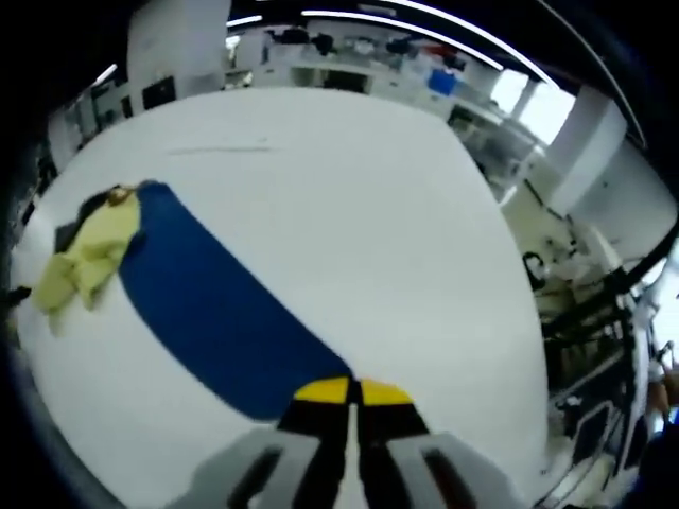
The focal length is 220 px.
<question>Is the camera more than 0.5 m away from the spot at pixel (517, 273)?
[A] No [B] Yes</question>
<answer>[A]</answer>
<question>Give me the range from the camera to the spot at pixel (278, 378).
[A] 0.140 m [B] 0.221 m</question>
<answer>[A]</answer>
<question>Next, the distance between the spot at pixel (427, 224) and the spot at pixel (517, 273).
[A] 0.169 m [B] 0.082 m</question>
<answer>[A]</answer>
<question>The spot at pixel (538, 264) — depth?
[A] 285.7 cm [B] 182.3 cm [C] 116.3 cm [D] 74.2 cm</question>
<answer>[C]</answer>
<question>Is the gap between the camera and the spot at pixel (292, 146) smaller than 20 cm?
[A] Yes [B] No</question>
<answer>[B]</answer>
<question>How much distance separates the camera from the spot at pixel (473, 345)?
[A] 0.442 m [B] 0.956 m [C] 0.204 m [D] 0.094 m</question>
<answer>[C]</answer>
